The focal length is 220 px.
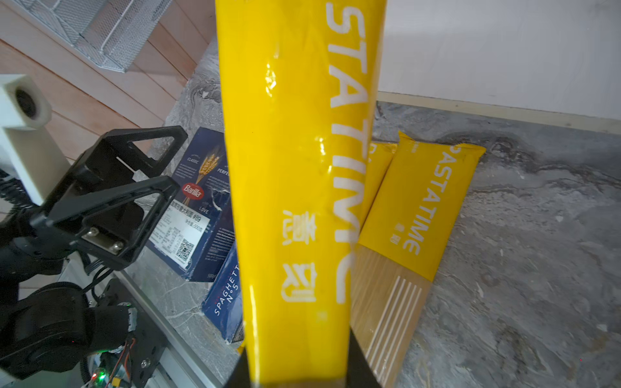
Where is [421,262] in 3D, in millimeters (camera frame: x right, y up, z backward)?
(128, -69, -225)

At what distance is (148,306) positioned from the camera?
376 millimetres

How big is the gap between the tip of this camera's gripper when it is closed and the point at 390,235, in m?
0.18

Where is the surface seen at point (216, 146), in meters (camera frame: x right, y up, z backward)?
(-0.127, 0.065, -0.340)

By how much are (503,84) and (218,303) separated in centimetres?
39.3

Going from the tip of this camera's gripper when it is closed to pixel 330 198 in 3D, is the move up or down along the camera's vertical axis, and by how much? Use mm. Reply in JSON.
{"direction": "up", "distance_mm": 49}

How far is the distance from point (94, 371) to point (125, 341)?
0.247 feet

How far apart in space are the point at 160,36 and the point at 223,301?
629 mm

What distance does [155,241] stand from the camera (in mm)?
316

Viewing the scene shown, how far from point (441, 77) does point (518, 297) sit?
0.22 metres

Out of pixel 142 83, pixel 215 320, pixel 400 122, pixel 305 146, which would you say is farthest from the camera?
pixel 142 83

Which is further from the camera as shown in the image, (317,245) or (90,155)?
(90,155)

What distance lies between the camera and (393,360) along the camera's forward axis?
211 mm

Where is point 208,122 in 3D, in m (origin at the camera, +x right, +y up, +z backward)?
(-0.199, 0.144, -0.486)

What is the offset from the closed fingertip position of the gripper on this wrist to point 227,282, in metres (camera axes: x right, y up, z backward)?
(-0.095, -0.063, -0.194)

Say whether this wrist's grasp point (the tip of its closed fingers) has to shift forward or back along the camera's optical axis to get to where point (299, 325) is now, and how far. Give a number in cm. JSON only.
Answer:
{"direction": "back", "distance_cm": 3.1}

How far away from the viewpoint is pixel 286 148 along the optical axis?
61mm

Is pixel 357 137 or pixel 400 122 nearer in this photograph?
pixel 357 137

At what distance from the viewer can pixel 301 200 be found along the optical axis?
0.204 feet

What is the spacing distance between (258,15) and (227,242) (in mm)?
285

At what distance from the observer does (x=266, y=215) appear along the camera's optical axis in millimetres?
63

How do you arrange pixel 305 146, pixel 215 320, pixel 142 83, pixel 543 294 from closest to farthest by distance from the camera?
pixel 305 146
pixel 543 294
pixel 215 320
pixel 142 83

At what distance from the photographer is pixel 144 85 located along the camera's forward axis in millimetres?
561

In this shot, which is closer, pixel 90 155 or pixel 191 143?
pixel 90 155

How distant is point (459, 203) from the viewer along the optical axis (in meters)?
0.23

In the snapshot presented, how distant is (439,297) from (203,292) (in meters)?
0.32

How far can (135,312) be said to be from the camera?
1.195 feet
